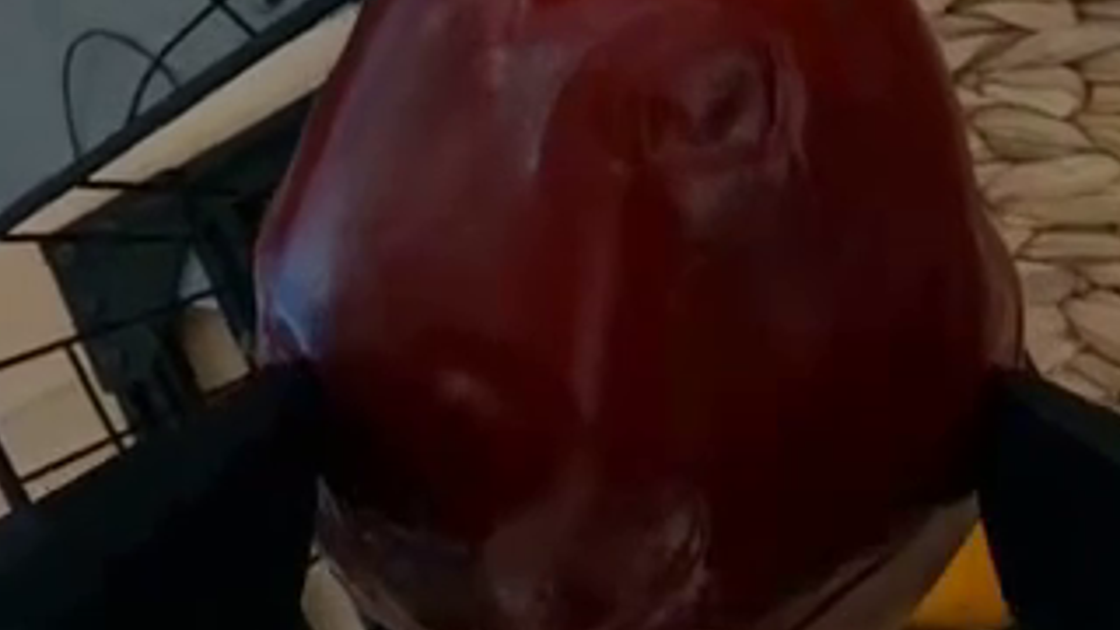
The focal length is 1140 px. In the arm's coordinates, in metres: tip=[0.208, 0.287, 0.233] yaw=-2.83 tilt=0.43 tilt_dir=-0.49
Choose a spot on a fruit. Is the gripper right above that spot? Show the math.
Fruit: at (642, 299)
Spot straight below the gripper: (665, 431)
Gap right in the picture ≈ 0.004 m
Gap up in the picture ≈ 0.015 m
Picture right, in the arm's axes = (cos(yaw), sin(yaw)) = (cos(-2.83), sin(-2.83)) = (-0.952, -0.307)
Picture up, in the arm's axes = (-sin(yaw), cos(yaw)) = (0.307, -0.952)
Move = gap right × picture right + gap up × picture up = 0.004 × (-0.952, -0.307) + 0.015 × (0.307, -0.952) = (0.001, -0.016) m
Target = tip + move = (0.208, 0.287) + (0.001, -0.016) = (0.209, 0.271) m
Distance to move = √(0.001² + (-0.016)²) = 0.016 m
Lined up (within 0.02 m)? 0.016 < 0.02, so yes
